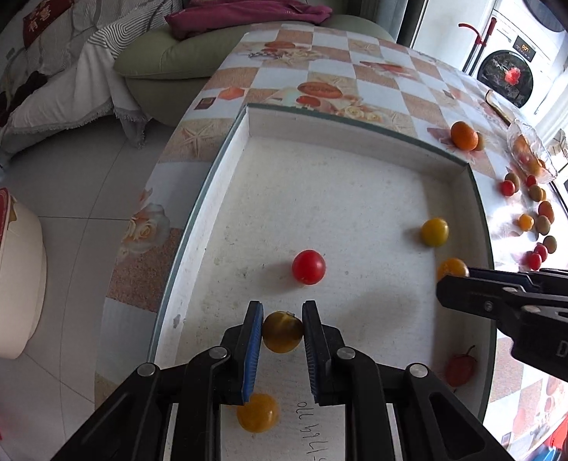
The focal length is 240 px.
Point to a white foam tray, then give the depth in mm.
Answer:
[357,124], 175 mm

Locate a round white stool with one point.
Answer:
(15, 276)

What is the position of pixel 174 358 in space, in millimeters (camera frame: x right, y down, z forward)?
(-68, 77, 119)

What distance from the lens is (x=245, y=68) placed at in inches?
10.62

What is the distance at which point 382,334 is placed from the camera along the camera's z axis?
13.1cm

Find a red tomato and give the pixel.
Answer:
[309, 266]

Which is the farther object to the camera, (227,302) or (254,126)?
(254,126)

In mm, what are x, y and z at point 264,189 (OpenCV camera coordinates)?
(-14, -31, 176)

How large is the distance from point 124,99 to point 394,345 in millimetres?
1148

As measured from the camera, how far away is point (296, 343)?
110 mm

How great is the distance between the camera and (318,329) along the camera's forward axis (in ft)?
0.303

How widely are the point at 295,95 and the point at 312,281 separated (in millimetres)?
211

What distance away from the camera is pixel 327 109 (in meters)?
0.228

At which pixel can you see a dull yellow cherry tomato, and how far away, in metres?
(282, 332), 0.106 metres

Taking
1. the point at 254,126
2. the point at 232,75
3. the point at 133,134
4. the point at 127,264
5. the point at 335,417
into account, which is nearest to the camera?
the point at 335,417

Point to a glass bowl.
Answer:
(530, 153)

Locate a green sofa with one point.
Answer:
[153, 61]

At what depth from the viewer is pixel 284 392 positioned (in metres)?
0.114

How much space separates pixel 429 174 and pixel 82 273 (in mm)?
1097

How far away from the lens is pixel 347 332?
131mm

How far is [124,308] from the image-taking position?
13.5 cm

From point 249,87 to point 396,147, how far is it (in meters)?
0.180

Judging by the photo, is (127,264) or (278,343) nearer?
(278,343)
